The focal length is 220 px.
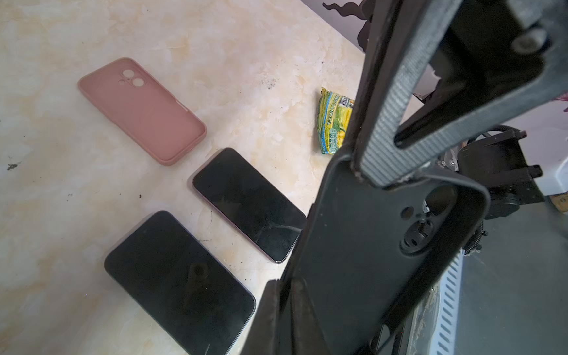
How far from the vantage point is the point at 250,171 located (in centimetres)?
29.3

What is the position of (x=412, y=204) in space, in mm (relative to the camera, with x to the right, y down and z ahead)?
(57, 11, 98)

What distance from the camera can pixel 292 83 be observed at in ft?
1.284

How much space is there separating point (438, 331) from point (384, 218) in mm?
318

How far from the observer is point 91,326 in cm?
20.1

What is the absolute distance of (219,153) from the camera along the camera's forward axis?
287 millimetres

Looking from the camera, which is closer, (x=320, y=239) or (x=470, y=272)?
(x=320, y=239)

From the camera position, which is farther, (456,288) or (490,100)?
(456,288)

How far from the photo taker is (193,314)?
0.734ft

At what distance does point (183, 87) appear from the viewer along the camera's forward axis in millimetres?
316

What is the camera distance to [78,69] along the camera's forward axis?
10.85 inches

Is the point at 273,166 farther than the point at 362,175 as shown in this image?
Yes

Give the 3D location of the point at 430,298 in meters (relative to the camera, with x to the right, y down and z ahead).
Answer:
(0.209, 0.161, 0.320)

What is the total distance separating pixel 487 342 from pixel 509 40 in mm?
428

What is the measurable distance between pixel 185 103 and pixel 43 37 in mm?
187

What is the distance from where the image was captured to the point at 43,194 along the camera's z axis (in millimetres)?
221

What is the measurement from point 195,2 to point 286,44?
178mm
